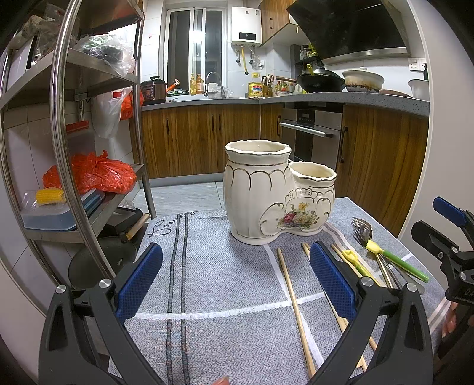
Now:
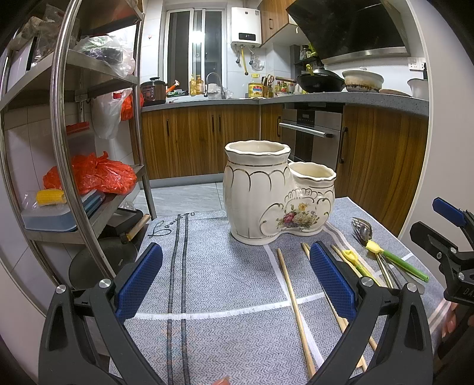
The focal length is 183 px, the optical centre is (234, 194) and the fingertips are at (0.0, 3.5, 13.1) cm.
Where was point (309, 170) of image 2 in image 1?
[309, 170]
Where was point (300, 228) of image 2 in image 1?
[300, 228]
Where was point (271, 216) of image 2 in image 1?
[271, 216]
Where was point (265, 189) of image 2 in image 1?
[266, 188]
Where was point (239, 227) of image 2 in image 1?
[239, 226]
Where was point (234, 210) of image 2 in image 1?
[234, 209]
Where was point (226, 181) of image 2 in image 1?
[226, 181]
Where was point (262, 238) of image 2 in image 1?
[262, 238]
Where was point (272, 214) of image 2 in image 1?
[273, 213]
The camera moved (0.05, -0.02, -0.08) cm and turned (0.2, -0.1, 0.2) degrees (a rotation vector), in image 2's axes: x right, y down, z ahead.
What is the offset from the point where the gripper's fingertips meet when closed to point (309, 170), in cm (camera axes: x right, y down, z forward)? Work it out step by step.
In image 1: (309, 170)
Lens distortion: small
Without the rotation = (309, 170) rotated by (-0.2, 0.1, -0.2) degrees = (309, 170)
Disparity in x = 309 − 309 = 0 px, too small to triangulate
Depth ≈ 28.8 cm
Right of the camera ≈ 12.6 cm
Down from the camera ≈ -4.0 cm
Offset = (right, down, depth) − fingertips = (12.6, -4.0, 28.8) − (0.0, 3.5, 13.1) = (12.6, -7.5, 15.7) cm
Between the fingers? no
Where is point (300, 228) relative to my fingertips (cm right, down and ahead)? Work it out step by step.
In image 1: (300, 228)
Lens distortion: small
Without the rotation = (300, 228) rotated by (-0.2, 0.1, -0.2) degrees = (301, 228)
Disparity in x = 301 − 300 = 1 px, too small to triangulate
Depth ≈ 25.9 cm
Right of the camera ≈ 10.0 cm
Down from the camera ≈ 5.1 cm
Offset = (right, down, depth) − fingertips = (10.0, 5.1, 25.9) − (0.0, 3.5, 13.1) = (10.0, 1.6, 12.8) cm
Between the fingers? no
